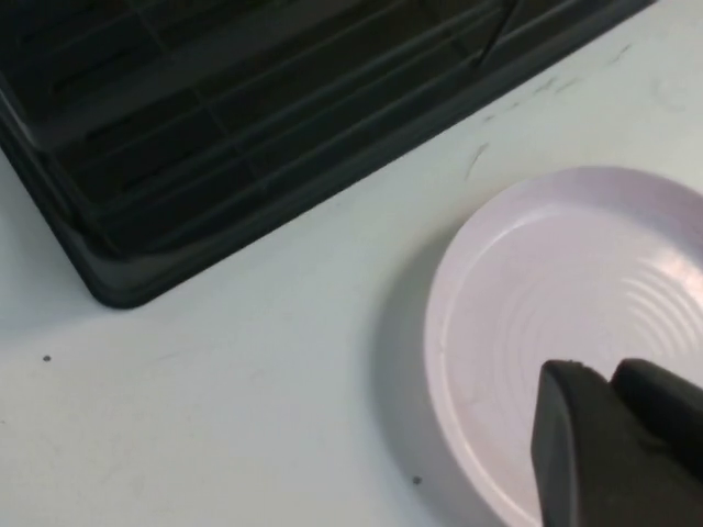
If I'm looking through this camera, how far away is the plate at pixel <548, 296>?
0.327 meters
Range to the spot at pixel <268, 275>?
0.322 meters
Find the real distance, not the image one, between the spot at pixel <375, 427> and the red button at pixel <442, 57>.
I can't tell, because I don't see any red button.
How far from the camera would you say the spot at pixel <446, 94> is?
0.346 meters
